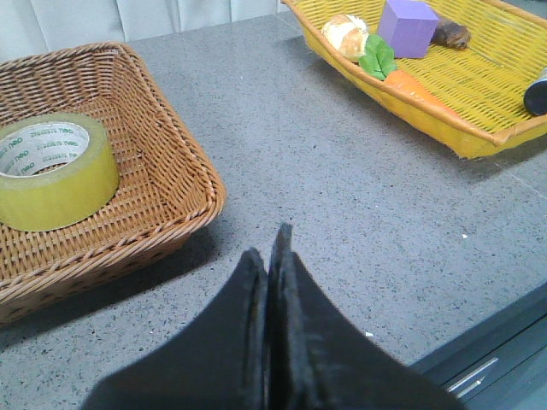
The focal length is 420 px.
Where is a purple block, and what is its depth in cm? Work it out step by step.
Position in the image: (407, 26)
Edges: (380, 21), (431, 35)
Size in the image = √((431 − 380)² + (35 − 21)²) = 53 px
True size ≈ 7.6 cm
Depth = focal length × true size / size in the image = 420 × 7.6 / 53 = 60.2 cm
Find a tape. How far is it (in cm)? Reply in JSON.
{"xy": [63, 145], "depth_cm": 41.4}
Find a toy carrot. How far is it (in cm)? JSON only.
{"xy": [379, 60], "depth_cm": 53.3}
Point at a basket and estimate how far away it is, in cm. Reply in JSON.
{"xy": [169, 194], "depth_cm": 38.6}
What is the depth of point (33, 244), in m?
0.354
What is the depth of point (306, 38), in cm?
59.3
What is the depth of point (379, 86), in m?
0.456
